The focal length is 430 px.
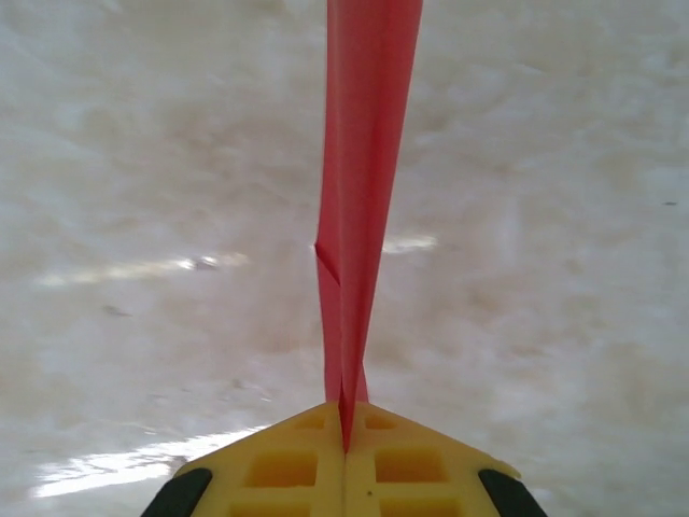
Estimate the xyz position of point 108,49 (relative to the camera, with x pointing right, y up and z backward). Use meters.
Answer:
(-0.124, 0.112, -0.219)

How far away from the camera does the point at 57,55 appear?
21.5cm

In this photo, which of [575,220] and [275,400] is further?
[575,220]

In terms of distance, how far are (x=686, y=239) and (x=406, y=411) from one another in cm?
23.1

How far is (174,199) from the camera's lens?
0.750ft

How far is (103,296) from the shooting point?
8.82 inches

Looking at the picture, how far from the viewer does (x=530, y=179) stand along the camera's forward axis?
268 millimetres

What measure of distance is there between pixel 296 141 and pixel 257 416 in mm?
158

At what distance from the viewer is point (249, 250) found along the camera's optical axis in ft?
0.778

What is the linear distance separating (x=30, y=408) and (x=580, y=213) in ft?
1.124

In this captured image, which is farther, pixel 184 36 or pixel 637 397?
pixel 637 397

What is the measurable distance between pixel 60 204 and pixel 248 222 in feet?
0.315

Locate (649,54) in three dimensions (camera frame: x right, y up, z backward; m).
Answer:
(0.205, 0.140, -0.281)

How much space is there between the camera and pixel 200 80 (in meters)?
0.229

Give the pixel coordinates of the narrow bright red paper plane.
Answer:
[361, 194]

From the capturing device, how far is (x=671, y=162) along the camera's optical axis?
0.945 feet

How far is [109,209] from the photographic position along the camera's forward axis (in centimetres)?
22.3

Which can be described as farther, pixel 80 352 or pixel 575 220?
pixel 575 220
